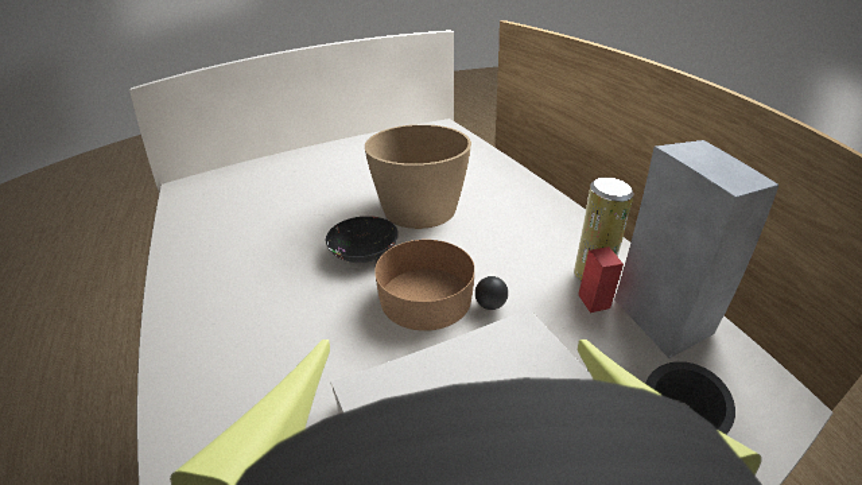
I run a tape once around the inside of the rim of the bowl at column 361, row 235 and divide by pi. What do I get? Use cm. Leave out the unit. 9.5
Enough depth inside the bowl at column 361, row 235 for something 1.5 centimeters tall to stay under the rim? Yes
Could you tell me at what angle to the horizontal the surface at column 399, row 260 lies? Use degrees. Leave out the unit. 87
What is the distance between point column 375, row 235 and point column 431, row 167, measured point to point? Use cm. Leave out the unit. 13.2
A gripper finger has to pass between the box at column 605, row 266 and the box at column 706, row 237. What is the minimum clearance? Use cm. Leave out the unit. 1.3
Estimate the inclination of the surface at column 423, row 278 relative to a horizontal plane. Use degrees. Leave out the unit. 0
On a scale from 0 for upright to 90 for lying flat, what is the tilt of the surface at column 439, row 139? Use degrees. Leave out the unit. 8
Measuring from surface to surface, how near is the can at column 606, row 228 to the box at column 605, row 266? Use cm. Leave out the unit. 0.5
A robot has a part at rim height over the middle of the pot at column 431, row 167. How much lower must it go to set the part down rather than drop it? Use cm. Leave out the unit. 11.0
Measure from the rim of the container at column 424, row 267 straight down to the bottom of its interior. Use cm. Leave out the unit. 4.5
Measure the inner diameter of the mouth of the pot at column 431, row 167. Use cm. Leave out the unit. 14.9
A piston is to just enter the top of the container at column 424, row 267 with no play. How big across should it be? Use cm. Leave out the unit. 11.3
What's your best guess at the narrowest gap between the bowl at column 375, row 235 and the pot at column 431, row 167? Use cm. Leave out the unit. 2.2
